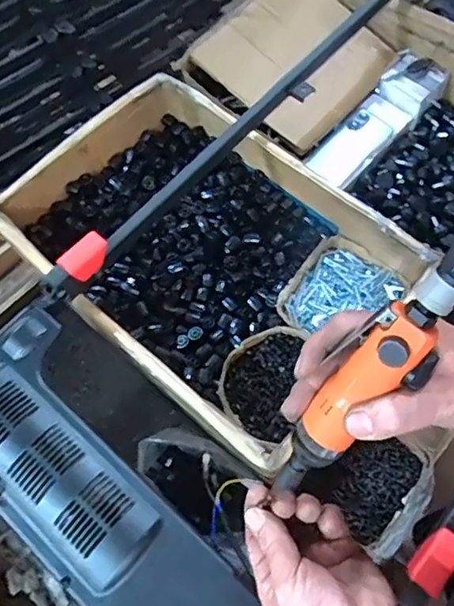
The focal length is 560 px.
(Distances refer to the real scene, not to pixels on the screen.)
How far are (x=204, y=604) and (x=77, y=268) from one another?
364mm

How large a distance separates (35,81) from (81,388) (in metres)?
1.011

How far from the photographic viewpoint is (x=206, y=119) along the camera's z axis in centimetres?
87.4

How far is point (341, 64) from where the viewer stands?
91.4 cm

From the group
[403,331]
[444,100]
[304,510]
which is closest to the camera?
[403,331]

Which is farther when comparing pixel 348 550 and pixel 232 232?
pixel 232 232

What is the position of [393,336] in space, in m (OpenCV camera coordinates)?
(0.105, 0.021, 0.351)

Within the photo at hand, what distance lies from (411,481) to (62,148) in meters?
0.668

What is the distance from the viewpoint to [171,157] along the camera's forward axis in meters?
0.899

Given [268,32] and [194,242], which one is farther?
[268,32]

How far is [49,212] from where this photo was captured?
0.845 meters

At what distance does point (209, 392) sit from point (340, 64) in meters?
0.584

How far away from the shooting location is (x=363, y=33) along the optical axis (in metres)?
0.940

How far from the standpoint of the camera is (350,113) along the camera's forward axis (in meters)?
0.907

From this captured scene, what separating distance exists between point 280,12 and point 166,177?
37.2 centimetres

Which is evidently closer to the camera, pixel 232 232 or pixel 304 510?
pixel 304 510

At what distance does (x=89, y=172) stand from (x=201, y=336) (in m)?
0.315

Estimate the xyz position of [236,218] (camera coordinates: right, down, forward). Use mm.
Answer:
(14, -131, 859)

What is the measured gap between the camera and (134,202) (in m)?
0.840

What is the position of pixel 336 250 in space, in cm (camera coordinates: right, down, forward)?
(16.5, -7.9, 83.0)

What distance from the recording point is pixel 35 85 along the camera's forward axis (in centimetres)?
151.6

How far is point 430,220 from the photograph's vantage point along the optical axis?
0.845m

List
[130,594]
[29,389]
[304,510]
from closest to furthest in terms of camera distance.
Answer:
[304,510], [130,594], [29,389]
